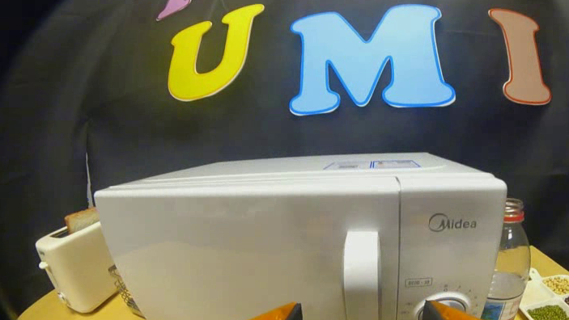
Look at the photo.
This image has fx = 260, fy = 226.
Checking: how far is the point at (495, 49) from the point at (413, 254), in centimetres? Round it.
About 57cm.
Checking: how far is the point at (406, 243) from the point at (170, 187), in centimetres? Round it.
About 18cm.
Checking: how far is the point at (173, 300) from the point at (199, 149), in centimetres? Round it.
About 50cm.
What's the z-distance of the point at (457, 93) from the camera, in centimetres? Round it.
44cm or so.
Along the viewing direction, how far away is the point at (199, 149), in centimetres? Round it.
Close to 67cm.
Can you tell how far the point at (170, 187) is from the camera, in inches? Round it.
Its depth is about 8in.
